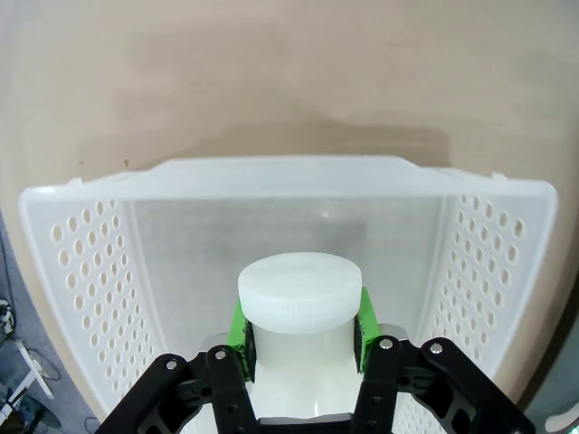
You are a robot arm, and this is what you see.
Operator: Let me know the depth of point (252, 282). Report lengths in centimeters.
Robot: 12.7cm
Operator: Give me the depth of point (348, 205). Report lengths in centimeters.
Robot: 17.5cm
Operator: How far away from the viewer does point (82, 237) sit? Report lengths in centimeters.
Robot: 13.5cm
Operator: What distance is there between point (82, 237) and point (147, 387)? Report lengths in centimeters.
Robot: 8.2cm
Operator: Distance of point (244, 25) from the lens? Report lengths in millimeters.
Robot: 142mm
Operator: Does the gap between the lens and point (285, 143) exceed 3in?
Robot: Yep
